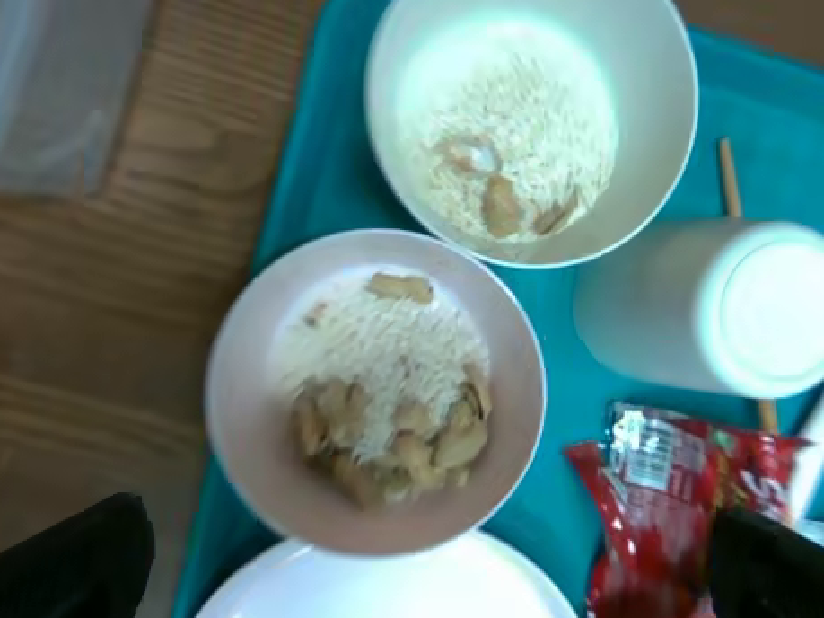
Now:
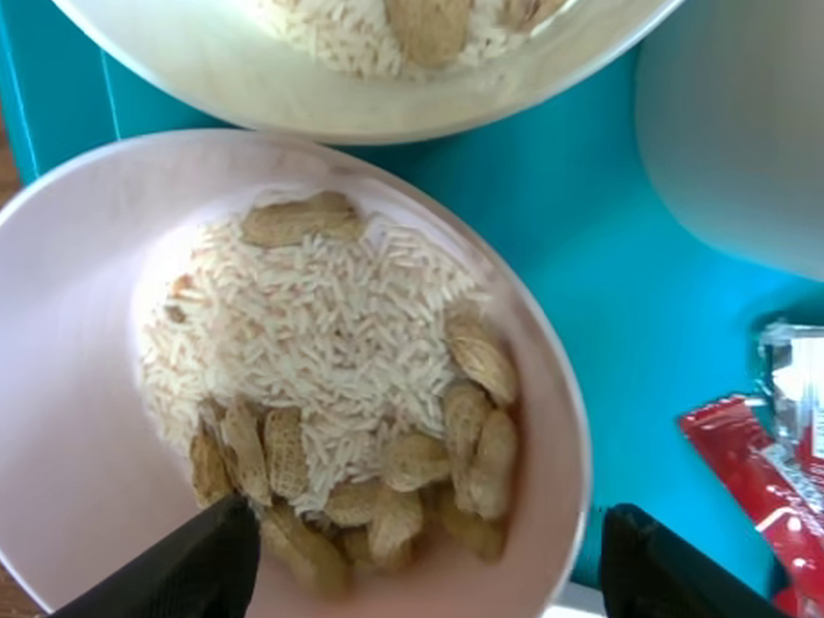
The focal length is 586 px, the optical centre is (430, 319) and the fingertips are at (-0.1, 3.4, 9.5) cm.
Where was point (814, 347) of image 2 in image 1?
[633, 416]
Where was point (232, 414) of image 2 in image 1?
[329, 388]
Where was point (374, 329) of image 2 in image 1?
[423, 359]
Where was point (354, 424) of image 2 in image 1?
[400, 410]
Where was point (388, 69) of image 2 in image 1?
[474, 231]
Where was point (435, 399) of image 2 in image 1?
[449, 404]
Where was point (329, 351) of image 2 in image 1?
[397, 364]
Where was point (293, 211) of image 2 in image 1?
[399, 281]
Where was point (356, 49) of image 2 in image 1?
[462, 218]
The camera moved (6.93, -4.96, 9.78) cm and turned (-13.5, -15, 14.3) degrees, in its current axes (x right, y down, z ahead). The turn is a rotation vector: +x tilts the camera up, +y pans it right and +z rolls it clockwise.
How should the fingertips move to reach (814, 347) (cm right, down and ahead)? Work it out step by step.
In image 1: (633, 416)
Lens distortion: small
Without the rotation = (633, 416) rotated by (13.5, 15, -14.3) degrees = (828, 200)
Parallax in y = 200 - 347 = -147 px
Pixels from centre = 200 - 319 = -119 px
Depth = (focal length * move down - pixels from centre * move ahead) / parallax = (586 * (-4.96) - (-119) * 9.78) / (-147) = (-2906.56 - (-1163.82)) / (-147) = -1742.74 / (-147) = 11.9 cm
Right of the camera = (x - centre x) * depth / focal length = (814 - 430) * 11.9 / 586 = 7.8 cm
Down from the camera = (y - centre y) * depth / focal length = (347 - 319) * 11.9 / 586 = 0.6 cm
From the fingertips = (right, down, depth) - fingertips = (7.8, 0.6, 11.9) - (-0.1, 3.4, 9.5) = (7.9, -2.8, 2.4) cm
If I closed now, would that point be between the fingertips? no
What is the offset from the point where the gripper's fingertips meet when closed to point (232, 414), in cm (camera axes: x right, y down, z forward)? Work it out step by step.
In image 1: (329, 388)
Lens distortion: small
Without the rotation = (329, 388) rotated by (13.5, 15, -14.3) degrees = (485, 253)
Parallax in x = 485 - 232 = 253 px
Pixels from centre = 485 - 430 = 55 px
Depth = (focal length * move right - pixels from centre * move ahead) / parallax = (586 * 6.93 - 55 * 9.78) / 253 = (4060.98 - 537.9) / 253 = 3523.08 / 253 = 13.9 cm
Right of the camera = (x - centre x) * depth / focal length = (232 - 430) * 13.9 / 586 = -4.7 cm
Down from the camera = (y - centre y) * depth / focal length = (414 - 319) * 13.9 / 586 = 2.3 cm
From the fingertips = (right, down, depth) - fingertips = (-4.7, 2.3, 13.9) - (-0.1, 3.4, 9.5) = (-4.6, -1.1, 4.4) cm
If I closed now, would that point be between the fingertips? no
